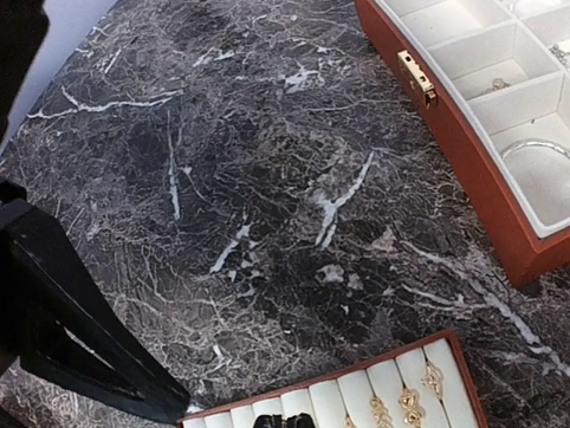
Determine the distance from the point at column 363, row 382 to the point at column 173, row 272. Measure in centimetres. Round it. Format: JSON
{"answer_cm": 15}
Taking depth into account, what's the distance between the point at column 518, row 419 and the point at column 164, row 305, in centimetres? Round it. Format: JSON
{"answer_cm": 22}
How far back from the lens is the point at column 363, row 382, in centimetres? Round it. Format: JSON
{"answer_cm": 18}
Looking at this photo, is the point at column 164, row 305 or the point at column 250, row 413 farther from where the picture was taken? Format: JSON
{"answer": "point at column 164, row 305"}
